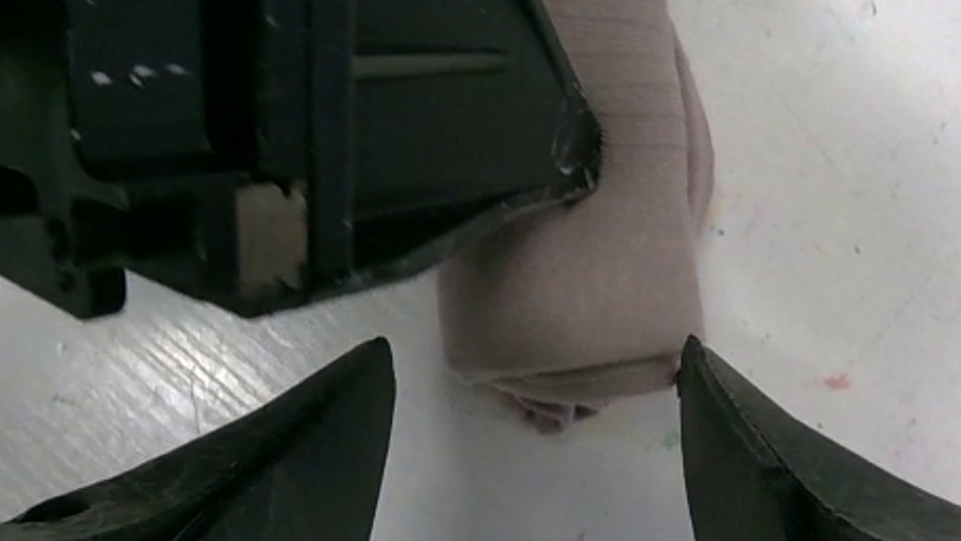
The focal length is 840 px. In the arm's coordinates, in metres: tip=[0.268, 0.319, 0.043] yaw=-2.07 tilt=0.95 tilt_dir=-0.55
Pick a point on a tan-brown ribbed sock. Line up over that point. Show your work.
Tan-brown ribbed sock: pixel (571, 310)
Spot straight below the gripper: (532, 366)
Gap right in the picture: about 0.006 m
Gap up in the picture: about 0.009 m
Picture right, in the arm's axes = (cos(yaw), sin(yaw)) = (cos(-2.07), sin(-2.07)) = (-0.479, -0.878)
Picture up, in the arm's axes = (-sin(yaw), cos(yaw)) = (0.878, -0.479)
Move = gap right * picture right + gap up * picture up = 0.006 * (-0.479, -0.878) + 0.009 * (0.878, -0.479) = (0.005, -0.010) m
Goal = tip + move = (0.268, 0.319) + (0.005, -0.010) = (0.273, 0.309) m
Distance to move = sqrt(0.005^2 + (-0.010)^2) = 0.011 m
Already lined up (within 0.02 m)? 0.011 < 0.02, so yes
